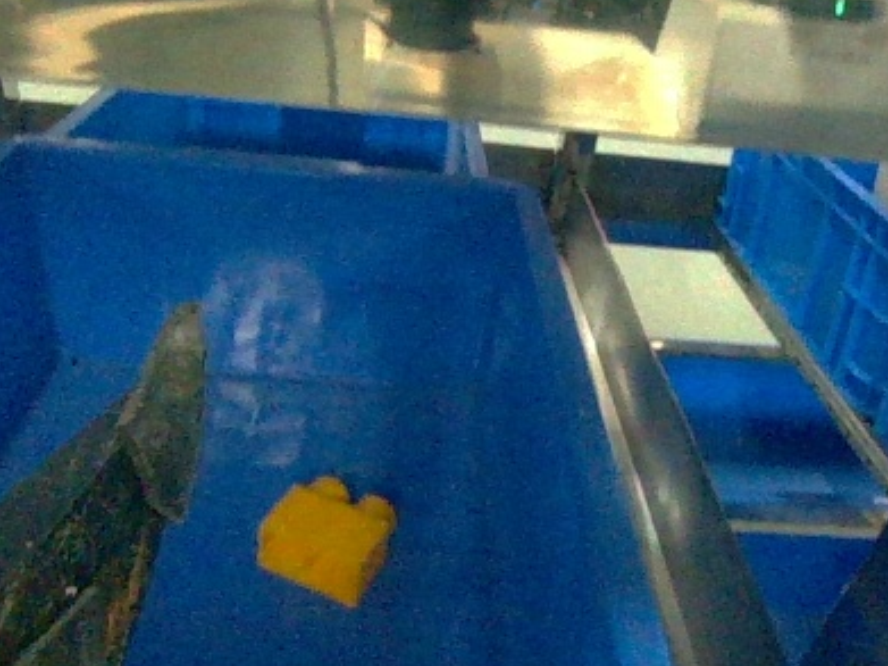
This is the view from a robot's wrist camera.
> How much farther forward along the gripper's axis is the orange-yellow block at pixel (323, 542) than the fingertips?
0.263 m
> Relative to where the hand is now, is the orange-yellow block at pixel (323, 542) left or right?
Left
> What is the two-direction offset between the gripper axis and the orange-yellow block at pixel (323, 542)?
Left by 0.097 m and down by 0.345 m
